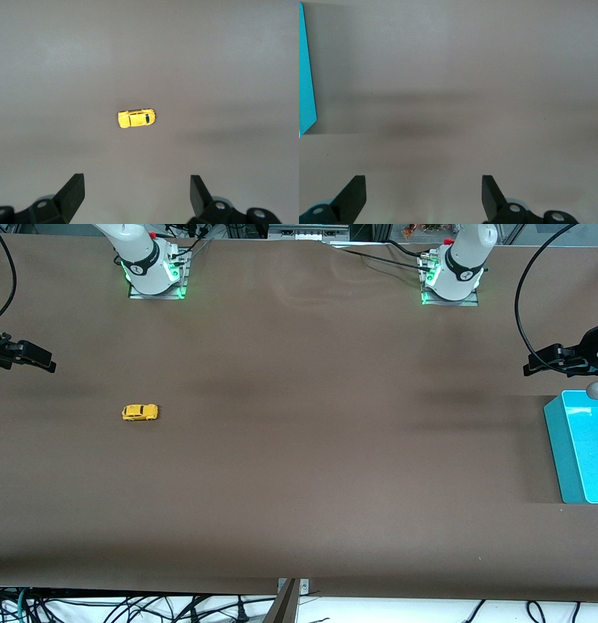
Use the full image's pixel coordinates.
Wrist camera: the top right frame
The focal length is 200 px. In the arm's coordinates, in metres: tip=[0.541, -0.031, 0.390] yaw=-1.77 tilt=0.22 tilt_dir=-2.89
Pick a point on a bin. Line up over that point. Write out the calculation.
Bin: at (303, 82)
Where the gripper would land: (419, 87)
Gap right in the picture ~ -0.271 m
Gap up in the picture ~ 0.033 m
Picture right, in the arm's axes = (cos(yaw), sin(yaw)) = (cos(-1.77), sin(-1.77)) = (-0.198, -0.980)
Picture up, in the arm's axes = (-sin(yaw), cos(yaw)) = (0.980, -0.198)
Move = gap right * picture right + gap up * picture up = -0.271 * (-0.198, -0.980) + 0.033 * (0.980, -0.198) = (0.086, 0.259) m
Goal = tip + move = (0.541, -0.031) + (0.086, 0.259) = (0.627, 0.228) m
Distance to move = sqrt(0.086**2 + 0.259**2) = 0.273 m
Already lined up (within 0.02 m)? 0.273 >= 0.02, so no
